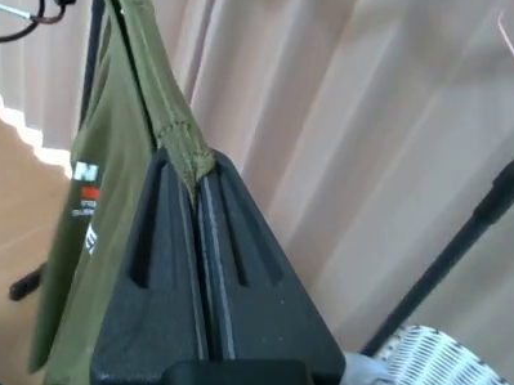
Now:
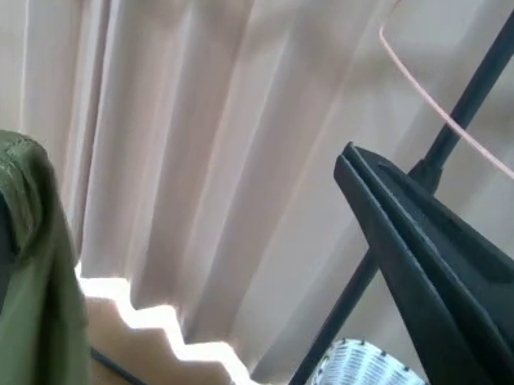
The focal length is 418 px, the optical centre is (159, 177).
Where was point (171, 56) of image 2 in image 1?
[274, 36]
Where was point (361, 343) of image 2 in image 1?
[435, 331]
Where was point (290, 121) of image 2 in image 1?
[387, 108]
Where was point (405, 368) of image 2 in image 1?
[479, 362]
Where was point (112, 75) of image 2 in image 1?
[214, 51]
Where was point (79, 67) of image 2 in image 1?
[182, 43]
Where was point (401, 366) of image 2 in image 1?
[476, 360]
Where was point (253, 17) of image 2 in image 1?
[361, 2]
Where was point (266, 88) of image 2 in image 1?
[366, 73]
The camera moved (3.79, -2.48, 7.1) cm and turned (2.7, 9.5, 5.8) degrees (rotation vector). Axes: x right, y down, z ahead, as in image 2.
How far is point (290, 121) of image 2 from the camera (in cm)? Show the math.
Same point in image 1: (387, 108)
Lens distortion: small
Corrected for the turn = (387, 108) rotated by (-2.7, -9.5, -5.8) degrees = (296, 115)
Parallax in x = 296 − 290 = 6 px, too small to triangulate
Depth ≈ 77.8 cm
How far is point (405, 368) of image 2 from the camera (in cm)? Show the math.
Same point in image 1: (479, 362)
Lens distortion: too large to triangulate
Depth ≈ 65.1 cm
